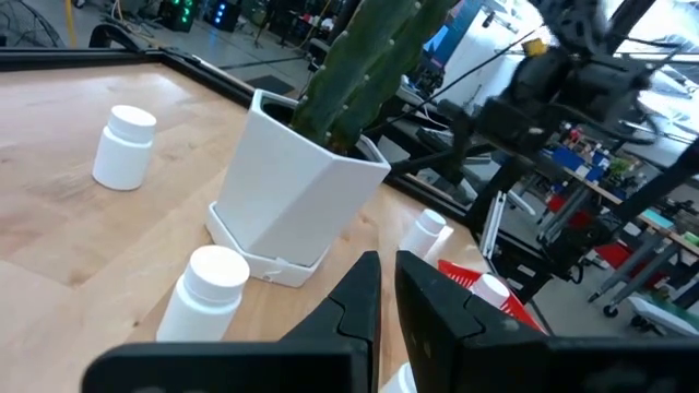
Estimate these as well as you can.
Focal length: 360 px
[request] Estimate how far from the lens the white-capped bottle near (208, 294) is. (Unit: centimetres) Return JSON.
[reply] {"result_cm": 20.3}
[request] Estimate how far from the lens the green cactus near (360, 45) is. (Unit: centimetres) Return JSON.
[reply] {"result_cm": 27.2}
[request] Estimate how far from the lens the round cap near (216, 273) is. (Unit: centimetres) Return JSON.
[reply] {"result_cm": 20.6}
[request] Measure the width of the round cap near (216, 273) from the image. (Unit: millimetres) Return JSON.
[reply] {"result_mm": 33}
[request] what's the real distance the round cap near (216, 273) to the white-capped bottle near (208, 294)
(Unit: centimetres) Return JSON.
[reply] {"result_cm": 1.2}
